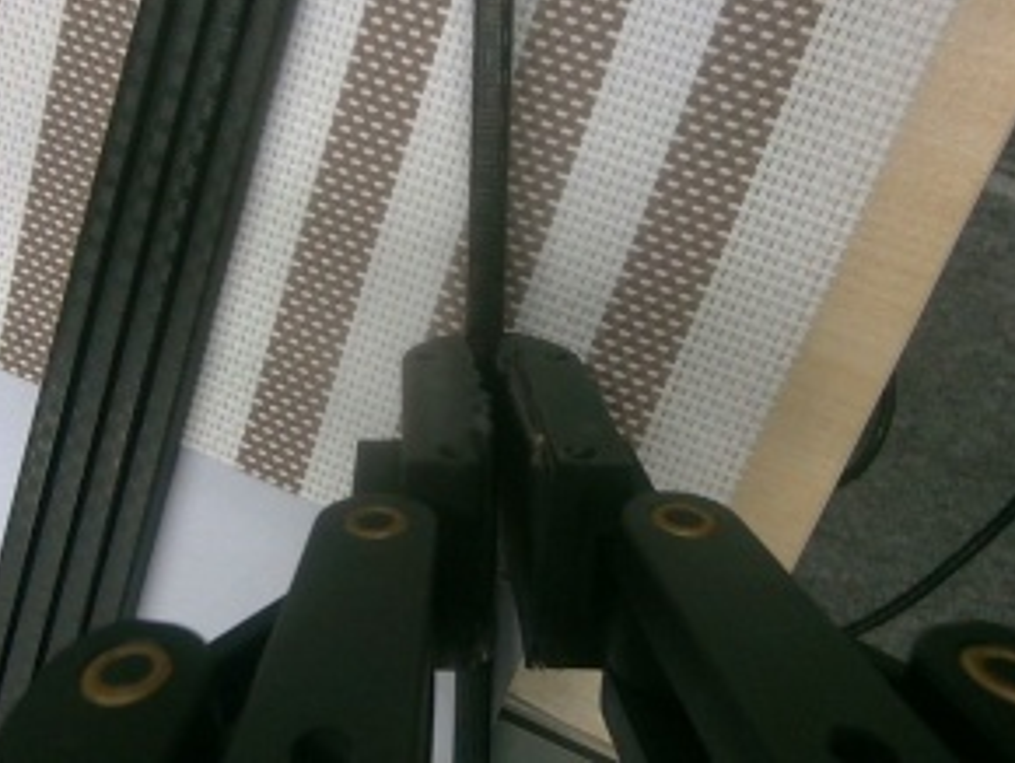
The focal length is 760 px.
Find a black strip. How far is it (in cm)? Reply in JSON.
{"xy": [187, 106], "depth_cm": 11.0}
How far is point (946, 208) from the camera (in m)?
0.114
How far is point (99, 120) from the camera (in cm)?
11.7
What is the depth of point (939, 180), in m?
0.113
